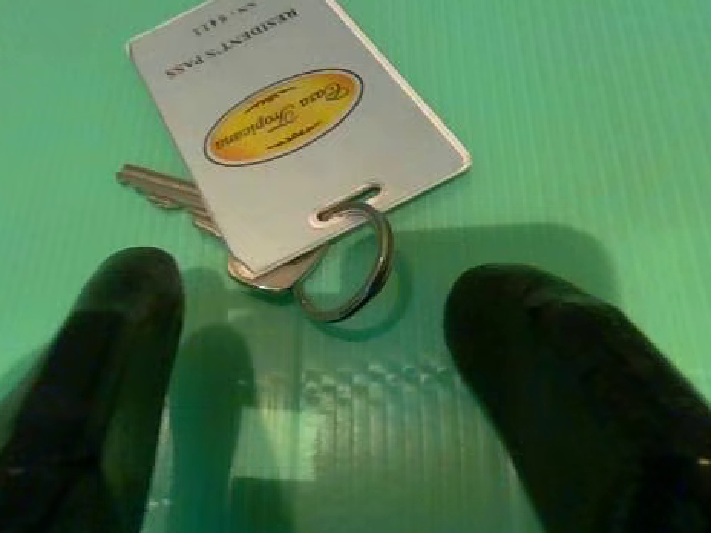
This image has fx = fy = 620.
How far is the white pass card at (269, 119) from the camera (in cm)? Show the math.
Physical size ≈ 5.0 cm
Edge pixels: (188, 161), (387, 60)
Apparent size = √((387 - 188)² + (161 - 60)²) = 223 px
Depth = focal length · physical size / apparent size = 620 · 5.0 / 223 = 13.9 cm
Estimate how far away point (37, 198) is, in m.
0.150
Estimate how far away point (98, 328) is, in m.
0.074
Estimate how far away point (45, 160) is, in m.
0.156
